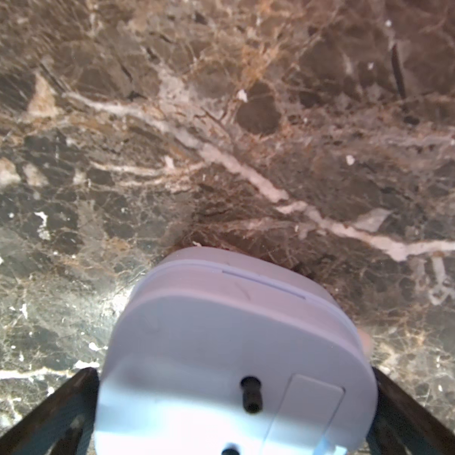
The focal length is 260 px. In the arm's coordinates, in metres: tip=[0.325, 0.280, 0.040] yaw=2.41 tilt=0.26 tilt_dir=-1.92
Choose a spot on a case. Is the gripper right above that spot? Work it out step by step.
Case: pixel (231, 334)
Spot straight below the gripper: (228, 379)
Offset right in the picture ≈ 0.003 m
Offset up in the picture ≈ 0.027 m
Picture right, in the arm's axes = (cos(yaw), sin(yaw)) = (cos(2.41), sin(2.41)) = (-0.744, 0.668)
Picture up, in the arm's axes = (-sin(yaw), cos(yaw)) = (-0.668, -0.744)
Move = offset right × picture right + offset up × picture up = 0.003 × (-0.744, 0.668) + 0.027 × (-0.668, -0.744) = (-0.020, -0.018) m
New position = tip + move = (0.325, 0.280) + (-0.020, -0.018) = (0.305, 0.262) m
Distance to move = √((-0.020)² + (-0.018)²) = 0.027 m
Lined up (within 0.02 m)? 0.027 ≥ 0.02, so no
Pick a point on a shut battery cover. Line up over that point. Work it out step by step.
Shut battery cover: pixel (311, 410)
Spot straight below the gripper: (228, 379)
Offset right in the picture ≈ 0.027 m
Offset up in the picture ≈ 0.003 m
Picture right, in the arm's axes = (cos(yaw), sin(yaw)) = (cos(2.41), sin(2.41)) = (-0.744, 0.668)
Picture up, in the arm's axes = (-sin(yaw), cos(yaw)) = (-0.668, -0.744)
Move = offset right × picture right + offset up × picture up = 0.027 × (-0.744, 0.668) + 0.003 × (-0.668, -0.744) = (-0.022, 0.016) m
New position = tip + move = (0.325, 0.280) + (-0.022, 0.016) = (0.303, 0.296) m
Distance to move = √((-0.022)² + 0.016²) = 0.027 m
Already lined up (within 0.02 m)? 0.027 ≥ 0.02, so no
